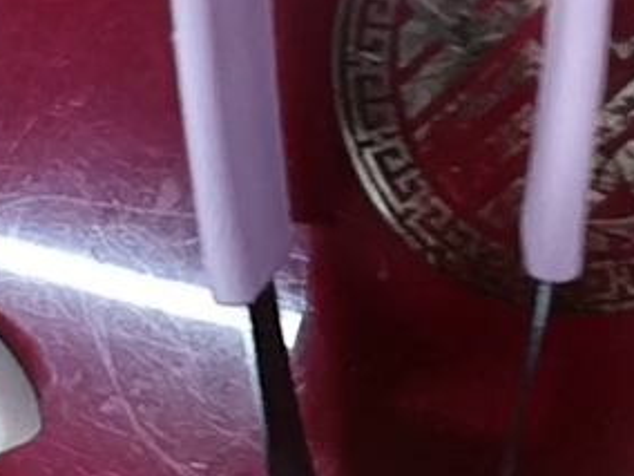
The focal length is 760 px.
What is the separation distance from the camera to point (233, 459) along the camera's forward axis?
0.407 ft

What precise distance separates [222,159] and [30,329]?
0.059 meters

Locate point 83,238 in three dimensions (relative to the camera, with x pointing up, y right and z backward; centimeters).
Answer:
(-0.1, -3.7, -11.8)

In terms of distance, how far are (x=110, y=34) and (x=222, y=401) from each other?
59 mm

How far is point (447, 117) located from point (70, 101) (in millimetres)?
58

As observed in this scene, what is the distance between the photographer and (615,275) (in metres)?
0.101

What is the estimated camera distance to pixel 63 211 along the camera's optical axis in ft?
0.386

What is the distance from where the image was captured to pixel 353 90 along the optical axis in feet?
0.332

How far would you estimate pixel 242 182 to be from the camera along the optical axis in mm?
93

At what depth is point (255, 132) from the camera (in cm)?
9.5

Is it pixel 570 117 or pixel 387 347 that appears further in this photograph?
pixel 387 347

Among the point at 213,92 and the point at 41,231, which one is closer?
the point at 213,92

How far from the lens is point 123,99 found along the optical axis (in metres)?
0.110

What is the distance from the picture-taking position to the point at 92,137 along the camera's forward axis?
4.45 inches

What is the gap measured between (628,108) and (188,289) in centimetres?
7.0

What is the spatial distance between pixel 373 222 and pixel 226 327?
29 mm

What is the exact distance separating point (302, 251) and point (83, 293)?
0.039 meters

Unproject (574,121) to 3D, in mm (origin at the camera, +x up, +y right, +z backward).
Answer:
(14, 31, -87)

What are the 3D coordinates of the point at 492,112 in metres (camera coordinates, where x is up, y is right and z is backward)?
(0.017, 0.023, -0.098)

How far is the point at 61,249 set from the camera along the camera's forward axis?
120 millimetres
